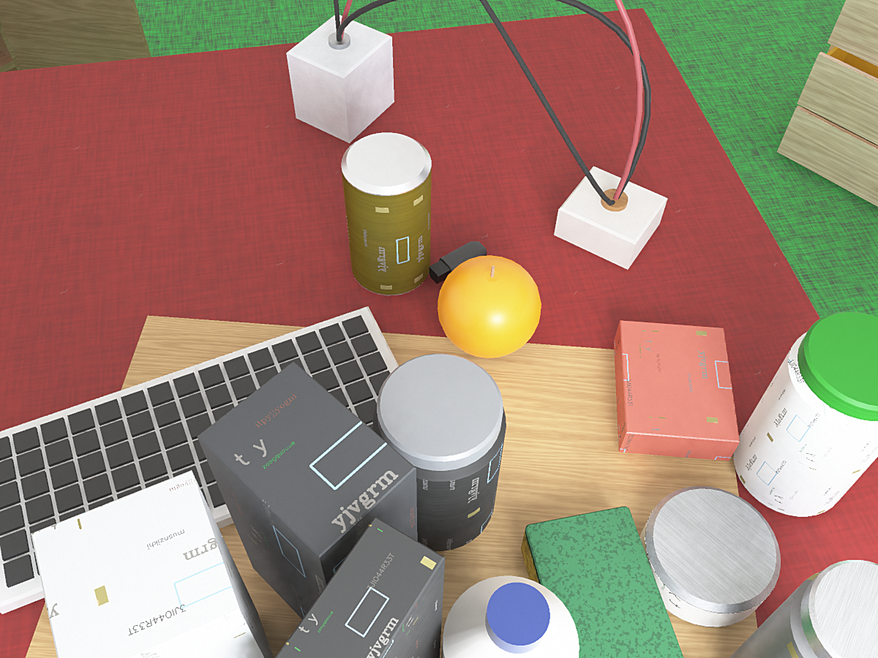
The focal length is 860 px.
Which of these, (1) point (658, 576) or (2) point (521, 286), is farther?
(2) point (521, 286)

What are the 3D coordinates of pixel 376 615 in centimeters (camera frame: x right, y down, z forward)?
(-2.7, 12.2, 36.5)

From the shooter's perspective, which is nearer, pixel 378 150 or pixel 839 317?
pixel 839 317

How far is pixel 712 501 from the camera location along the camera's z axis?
1.843 ft

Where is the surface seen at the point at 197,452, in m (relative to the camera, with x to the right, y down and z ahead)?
(-0.168, 0.086, 0.598)

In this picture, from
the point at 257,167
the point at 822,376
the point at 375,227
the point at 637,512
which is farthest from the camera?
the point at 257,167

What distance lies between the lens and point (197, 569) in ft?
1.19

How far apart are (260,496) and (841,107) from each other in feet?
6.33

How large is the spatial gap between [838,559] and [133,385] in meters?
0.52

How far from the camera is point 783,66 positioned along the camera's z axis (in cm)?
238.0

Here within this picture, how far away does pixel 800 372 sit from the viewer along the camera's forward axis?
1.687 feet

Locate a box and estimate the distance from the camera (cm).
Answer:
(305,482), 41.0 cm

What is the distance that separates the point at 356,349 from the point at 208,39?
2.03m

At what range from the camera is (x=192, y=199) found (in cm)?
76.9

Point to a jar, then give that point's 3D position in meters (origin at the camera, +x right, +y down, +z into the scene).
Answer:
[445,442], at (0.004, 0.064, 0.479)

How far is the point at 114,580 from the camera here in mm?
360

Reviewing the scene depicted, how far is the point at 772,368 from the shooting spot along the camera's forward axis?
0.67 m

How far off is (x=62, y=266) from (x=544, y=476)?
436mm

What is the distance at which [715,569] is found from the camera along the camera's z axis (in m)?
0.53
